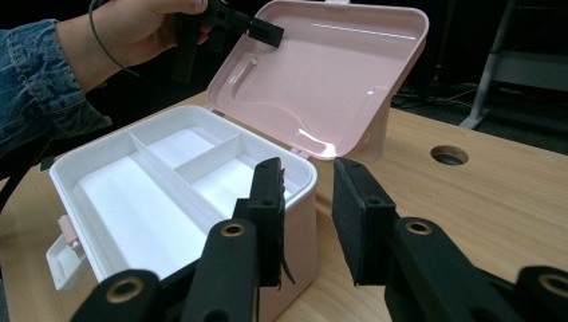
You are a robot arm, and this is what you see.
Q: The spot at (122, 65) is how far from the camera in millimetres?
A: 333 mm
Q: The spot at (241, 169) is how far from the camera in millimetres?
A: 277 mm
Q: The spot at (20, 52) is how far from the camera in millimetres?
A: 284 mm
